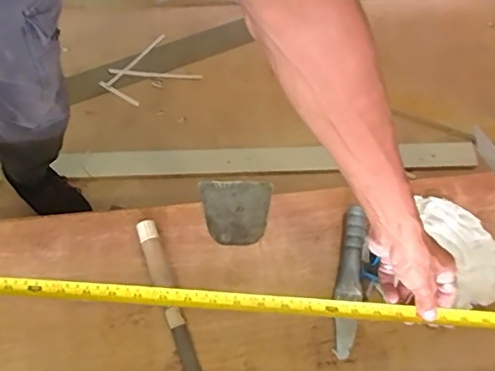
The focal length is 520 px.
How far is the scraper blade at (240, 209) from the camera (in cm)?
74.0
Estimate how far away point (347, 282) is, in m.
0.679
